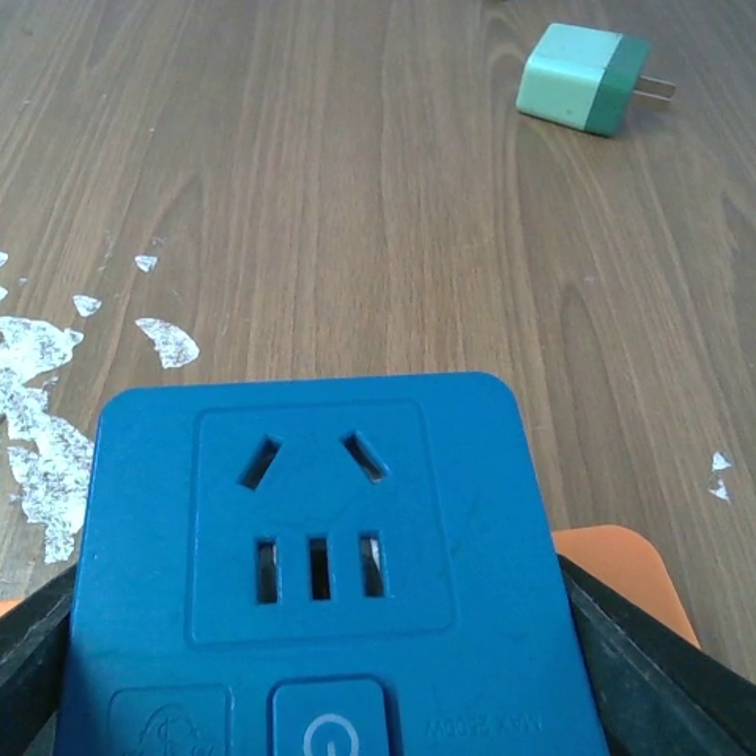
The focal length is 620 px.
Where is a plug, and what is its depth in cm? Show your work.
Location: (583, 79)
Edges: (586, 131), (609, 31)
Apparent span = sqrt((609 - 586)^2 + (131 - 31)^2) = 103 px
Actual span ≈ 4.5 cm
Depth = focal length * actual span / apparent span = 620 * 4.5 / 103 = 27.1 cm
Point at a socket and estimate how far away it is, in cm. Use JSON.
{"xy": [320, 583], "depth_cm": 7.4}
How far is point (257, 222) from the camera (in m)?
0.24
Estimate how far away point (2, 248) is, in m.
0.23
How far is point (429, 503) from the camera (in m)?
0.08
